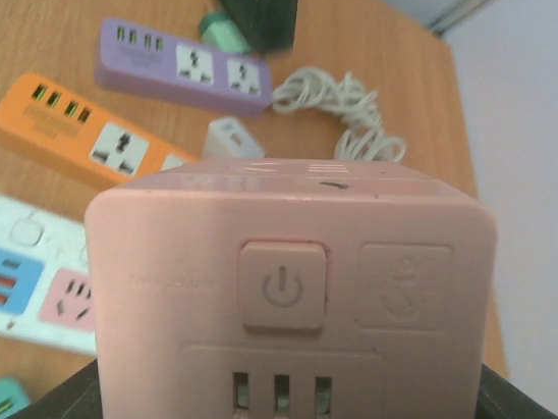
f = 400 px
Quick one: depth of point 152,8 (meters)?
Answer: ~0.385 metres
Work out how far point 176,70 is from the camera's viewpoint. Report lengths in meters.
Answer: ~0.345 metres
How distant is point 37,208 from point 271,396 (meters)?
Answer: ~0.284 metres
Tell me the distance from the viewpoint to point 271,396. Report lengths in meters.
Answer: ~0.060 metres
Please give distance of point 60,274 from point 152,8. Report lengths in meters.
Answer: ~0.269 metres
